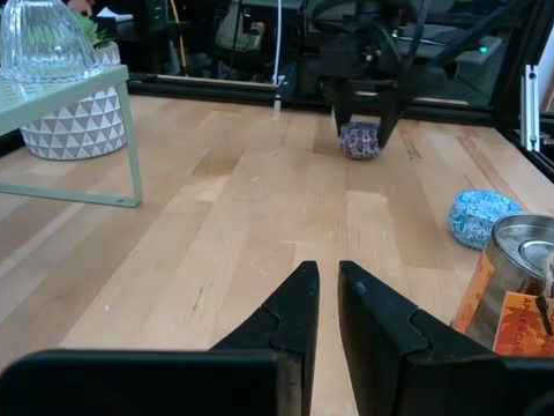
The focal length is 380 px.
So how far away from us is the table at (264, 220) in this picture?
15.3 in
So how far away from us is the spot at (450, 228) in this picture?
14.7 in
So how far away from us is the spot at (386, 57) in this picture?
17.1 in
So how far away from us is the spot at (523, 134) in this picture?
23.9 in
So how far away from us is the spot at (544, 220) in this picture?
9.0 in
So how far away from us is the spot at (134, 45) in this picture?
79.5 in
